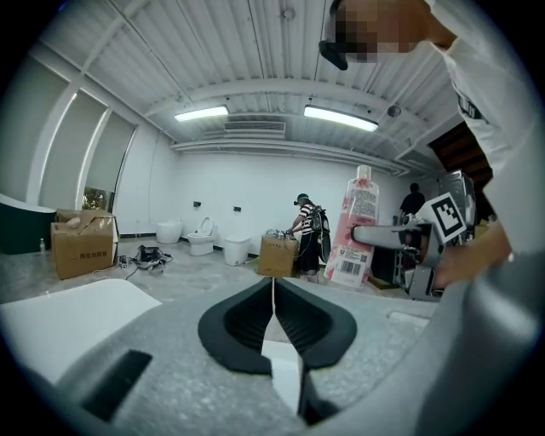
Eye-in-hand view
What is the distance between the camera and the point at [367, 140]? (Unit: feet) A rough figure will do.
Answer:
7 feet
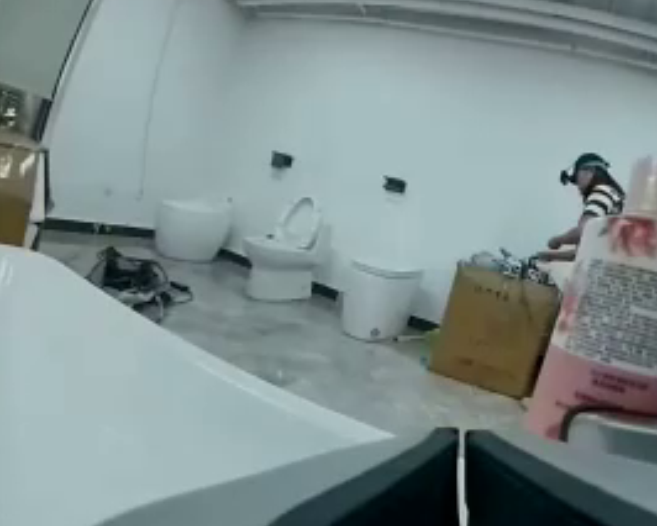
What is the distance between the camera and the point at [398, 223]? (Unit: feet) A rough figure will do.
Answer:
10 feet
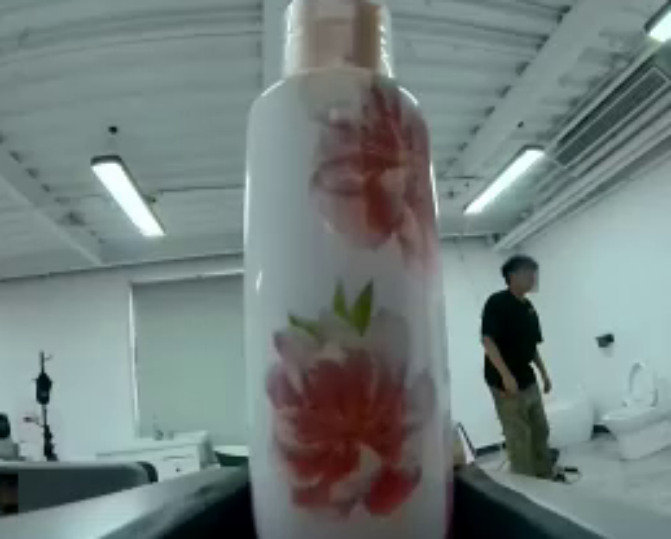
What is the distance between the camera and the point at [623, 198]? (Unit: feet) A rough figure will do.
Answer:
11 feet
